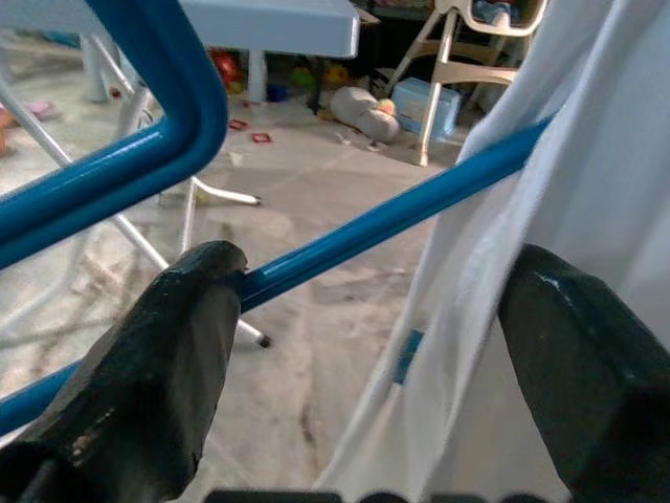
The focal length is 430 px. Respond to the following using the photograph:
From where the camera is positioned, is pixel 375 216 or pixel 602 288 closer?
pixel 602 288

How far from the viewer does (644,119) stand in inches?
3.59

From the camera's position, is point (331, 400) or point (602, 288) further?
point (331, 400)

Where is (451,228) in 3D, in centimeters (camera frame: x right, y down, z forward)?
(3.1, -0.4, 11.4)

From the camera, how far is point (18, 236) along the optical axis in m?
0.08

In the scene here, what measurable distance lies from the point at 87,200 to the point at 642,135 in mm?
113

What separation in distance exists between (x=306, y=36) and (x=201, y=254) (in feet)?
1.49

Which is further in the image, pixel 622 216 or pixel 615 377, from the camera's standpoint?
pixel 622 216

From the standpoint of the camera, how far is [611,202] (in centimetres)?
9.8

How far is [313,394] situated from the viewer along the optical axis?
36.07 inches

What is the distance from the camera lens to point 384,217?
0.324 ft

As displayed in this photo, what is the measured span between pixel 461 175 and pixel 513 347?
38 mm

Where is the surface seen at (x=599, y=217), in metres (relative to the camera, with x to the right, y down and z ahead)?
(0.062, -0.007, 0.100)

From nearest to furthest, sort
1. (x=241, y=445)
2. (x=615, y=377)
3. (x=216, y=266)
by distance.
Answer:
(x=615, y=377), (x=216, y=266), (x=241, y=445)

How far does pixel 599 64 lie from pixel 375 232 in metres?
0.06

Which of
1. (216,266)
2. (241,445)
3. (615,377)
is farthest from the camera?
(241,445)

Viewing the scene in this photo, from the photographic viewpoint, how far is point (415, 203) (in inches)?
3.82

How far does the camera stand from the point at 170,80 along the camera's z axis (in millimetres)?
70

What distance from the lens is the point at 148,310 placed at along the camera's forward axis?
6.9 centimetres

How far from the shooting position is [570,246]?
0.10 m

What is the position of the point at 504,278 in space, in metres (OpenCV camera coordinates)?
(0.035, 0.007, 0.087)

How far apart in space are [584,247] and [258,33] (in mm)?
457

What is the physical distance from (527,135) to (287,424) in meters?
0.87
